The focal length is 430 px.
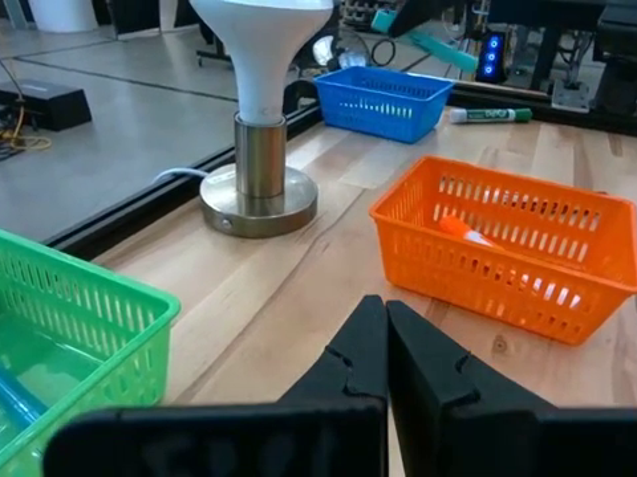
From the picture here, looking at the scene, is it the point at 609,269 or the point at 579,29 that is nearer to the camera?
the point at 609,269

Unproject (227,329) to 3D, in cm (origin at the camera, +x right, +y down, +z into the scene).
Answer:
(-5.2, 5.3, 25.3)

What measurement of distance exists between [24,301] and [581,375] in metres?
0.311

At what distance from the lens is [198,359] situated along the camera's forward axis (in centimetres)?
23.4

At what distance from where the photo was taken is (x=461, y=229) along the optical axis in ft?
1.043

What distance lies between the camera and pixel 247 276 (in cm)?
29.7

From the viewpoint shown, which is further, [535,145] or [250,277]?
[535,145]

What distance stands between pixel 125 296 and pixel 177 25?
605.8cm

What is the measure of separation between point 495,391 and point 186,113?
3.322 meters

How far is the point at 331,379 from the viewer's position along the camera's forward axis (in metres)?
0.065

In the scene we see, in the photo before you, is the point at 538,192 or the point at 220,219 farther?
the point at 220,219

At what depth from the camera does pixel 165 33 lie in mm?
5305

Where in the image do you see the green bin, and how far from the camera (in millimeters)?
[29,333], 252 millimeters

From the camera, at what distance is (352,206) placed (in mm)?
383

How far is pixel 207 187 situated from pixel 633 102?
0.567m

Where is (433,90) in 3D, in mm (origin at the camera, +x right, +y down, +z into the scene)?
(153, -197, 563)

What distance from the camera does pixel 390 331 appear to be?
0.085m

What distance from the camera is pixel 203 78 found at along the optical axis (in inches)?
151.00
